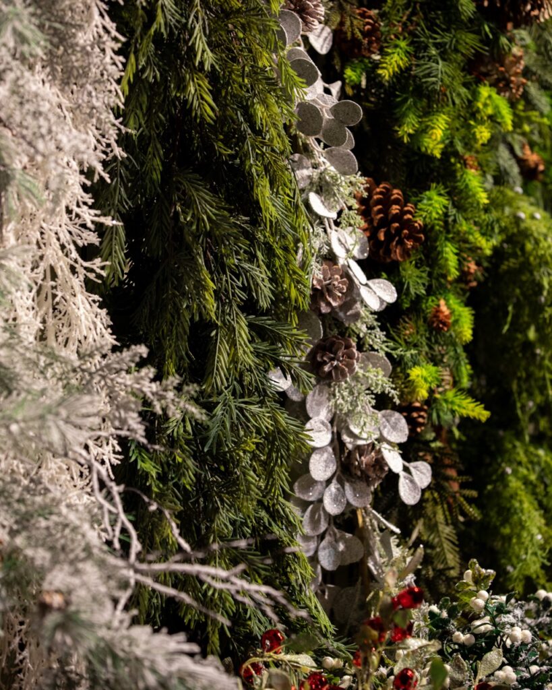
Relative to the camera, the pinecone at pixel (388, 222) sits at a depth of 0.821 m.
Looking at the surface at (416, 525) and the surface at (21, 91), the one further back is the surface at (416, 525).
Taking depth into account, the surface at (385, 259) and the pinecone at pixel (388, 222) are 0.029 m apart.
